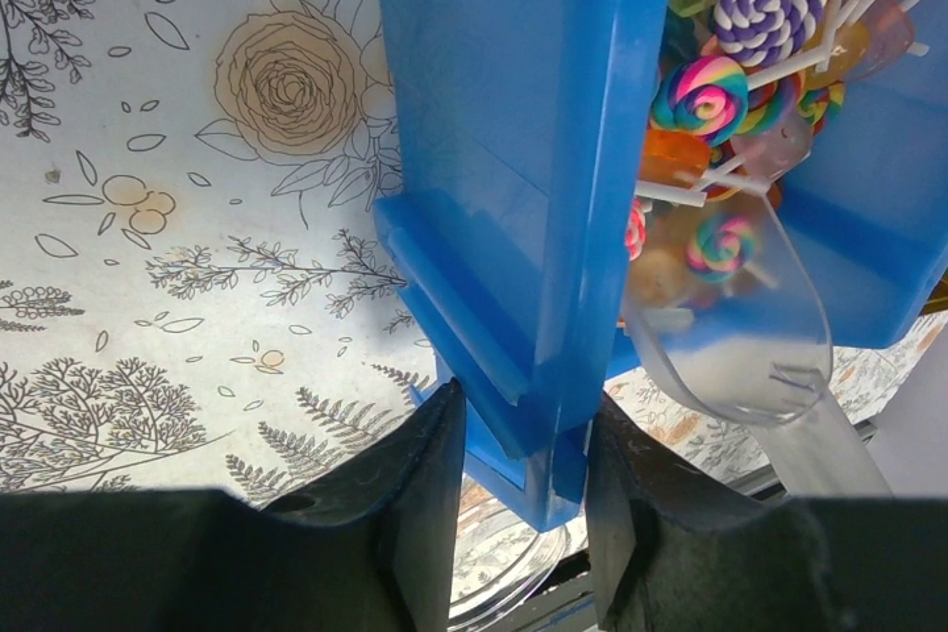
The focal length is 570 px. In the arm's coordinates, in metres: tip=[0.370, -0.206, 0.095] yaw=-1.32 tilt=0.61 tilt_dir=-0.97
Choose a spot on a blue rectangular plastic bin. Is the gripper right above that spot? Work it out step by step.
Blue rectangular plastic bin: pixel (523, 75)
Where the gripper would land: (400, 252)
Offset right in the image ≈ -0.002 m
Offset up in the image ≈ 0.081 m
Image right, in the arm's axes = (cos(yaw), sin(yaw)) = (cos(-1.32), sin(-1.32)) = (0.248, -0.969)
Image up, in the arm's axes = (-sin(yaw), cos(yaw)) = (0.969, 0.248)
Move = offset right · image right + offset up · image up = -0.002 · (0.248, -0.969) + 0.081 · (0.969, 0.248) = (0.078, 0.022) m
Target = tip + move = (0.370, -0.206) + (0.078, 0.022) = (0.448, -0.184) m
Distance to move = √(0.078² + 0.022²) = 0.081 m
Lined up (within 0.02 m)? 0.081 ≥ 0.02, so no
